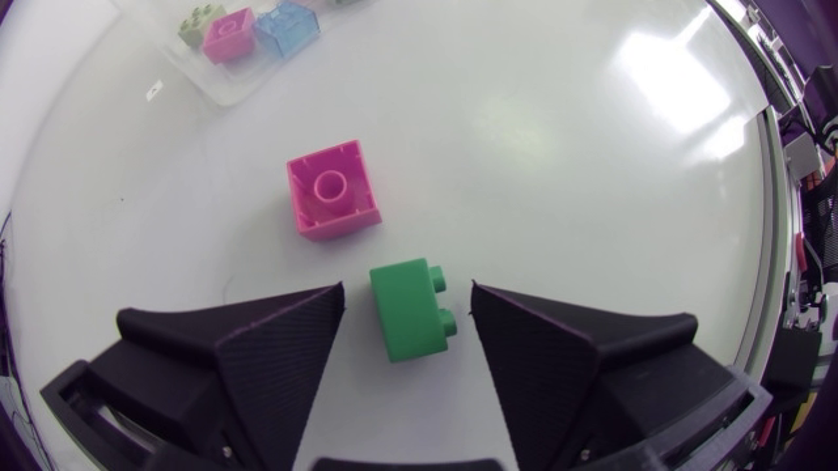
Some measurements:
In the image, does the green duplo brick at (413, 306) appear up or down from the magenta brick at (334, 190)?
Down.
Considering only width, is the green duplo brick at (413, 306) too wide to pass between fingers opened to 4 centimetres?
No.
